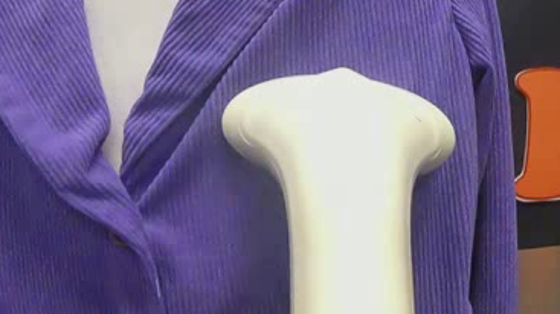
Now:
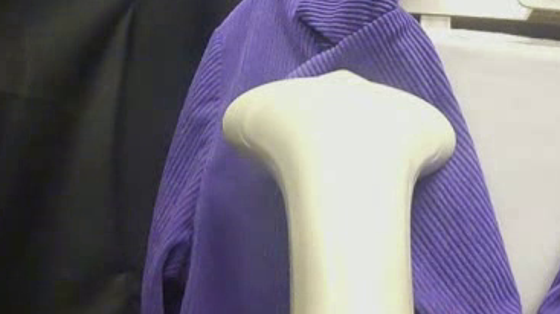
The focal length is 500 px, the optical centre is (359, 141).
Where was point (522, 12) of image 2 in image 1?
out of view
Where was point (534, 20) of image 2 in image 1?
out of view
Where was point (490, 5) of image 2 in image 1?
out of view
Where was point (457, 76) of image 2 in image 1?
out of view
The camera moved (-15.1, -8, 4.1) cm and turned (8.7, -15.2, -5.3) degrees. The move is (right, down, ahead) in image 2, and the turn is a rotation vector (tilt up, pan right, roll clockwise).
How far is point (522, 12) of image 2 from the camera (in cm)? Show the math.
Same point in image 1: out of view, so can't triangulate
Depth ~ 30.8 cm
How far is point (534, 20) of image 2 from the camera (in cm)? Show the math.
Same point in image 1: out of view, so can't triangulate
Depth ~ 30.8 cm
